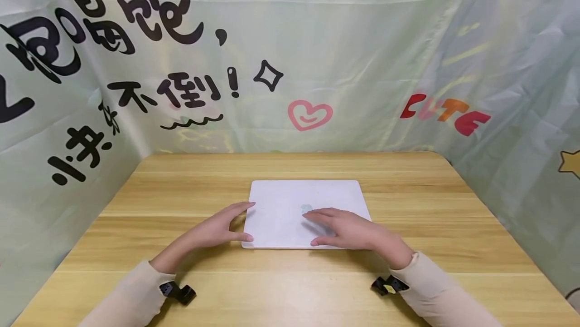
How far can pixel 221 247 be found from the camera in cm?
48.0

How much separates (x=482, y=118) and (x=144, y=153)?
0.999 meters

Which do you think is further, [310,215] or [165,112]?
[165,112]

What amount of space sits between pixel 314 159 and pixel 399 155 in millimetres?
279

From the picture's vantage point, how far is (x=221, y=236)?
1.379 feet

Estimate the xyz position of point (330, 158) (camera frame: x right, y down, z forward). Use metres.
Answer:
(0.147, -0.017, 0.698)

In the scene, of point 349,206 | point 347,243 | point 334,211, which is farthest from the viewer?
point 349,206

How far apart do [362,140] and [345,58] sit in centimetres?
30.0

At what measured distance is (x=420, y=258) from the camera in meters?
0.348

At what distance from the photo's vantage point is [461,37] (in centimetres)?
45.2

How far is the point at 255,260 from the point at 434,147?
66.6 centimetres

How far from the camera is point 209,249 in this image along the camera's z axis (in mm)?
470

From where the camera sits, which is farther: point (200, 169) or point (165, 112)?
point (200, 169)

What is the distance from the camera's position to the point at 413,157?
27.15 inches

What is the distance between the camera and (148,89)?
53.3 centimetres

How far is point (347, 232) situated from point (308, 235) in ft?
0.416

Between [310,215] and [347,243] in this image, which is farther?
[310,215]

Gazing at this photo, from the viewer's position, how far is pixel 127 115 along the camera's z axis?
23.55 inches

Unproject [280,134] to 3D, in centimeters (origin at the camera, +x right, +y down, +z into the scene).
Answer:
(-1.7, -9.9, 65.4)

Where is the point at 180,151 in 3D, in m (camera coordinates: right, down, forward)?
(-0.361, -0.046, 0.725)

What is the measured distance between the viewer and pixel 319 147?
70.0 centimetres

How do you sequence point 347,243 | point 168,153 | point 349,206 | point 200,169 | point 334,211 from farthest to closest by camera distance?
point 168,153, point 200,169, point 349,206, point 334,211, point 347,243

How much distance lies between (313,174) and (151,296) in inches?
18.07
